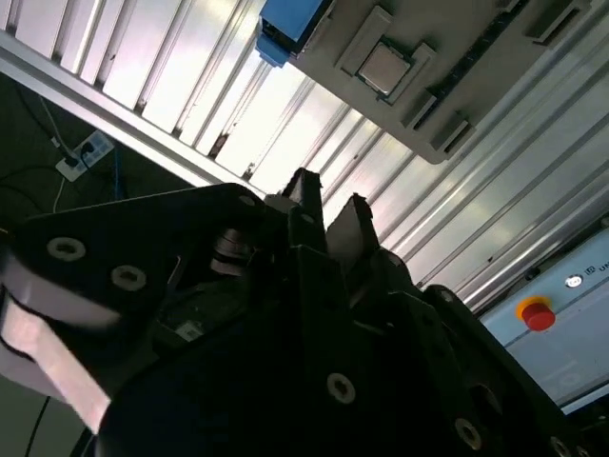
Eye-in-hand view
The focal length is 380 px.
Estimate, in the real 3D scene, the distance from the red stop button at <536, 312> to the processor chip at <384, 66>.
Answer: 295 mm.
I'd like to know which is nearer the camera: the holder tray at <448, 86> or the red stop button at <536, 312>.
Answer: The holder tray.
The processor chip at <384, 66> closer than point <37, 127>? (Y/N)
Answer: Y.
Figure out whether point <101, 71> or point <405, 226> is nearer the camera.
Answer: Point <101, 71>.
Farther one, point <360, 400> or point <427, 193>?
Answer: Point <427, 193>.
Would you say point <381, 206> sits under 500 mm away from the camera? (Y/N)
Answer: Y.
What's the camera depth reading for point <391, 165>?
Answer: 376 mm.
